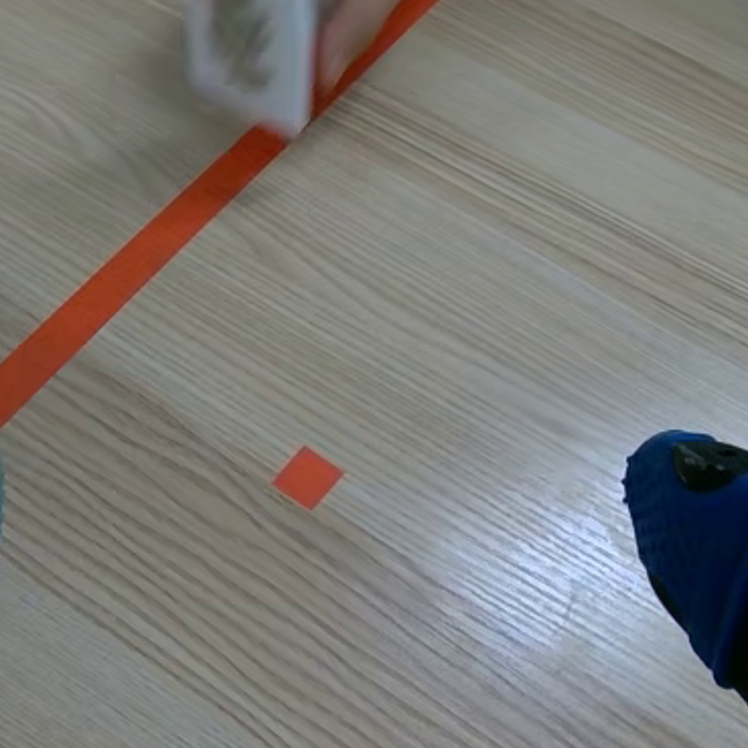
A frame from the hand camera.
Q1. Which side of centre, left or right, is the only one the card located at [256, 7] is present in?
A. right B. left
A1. B

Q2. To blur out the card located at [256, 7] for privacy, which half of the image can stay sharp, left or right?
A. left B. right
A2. B

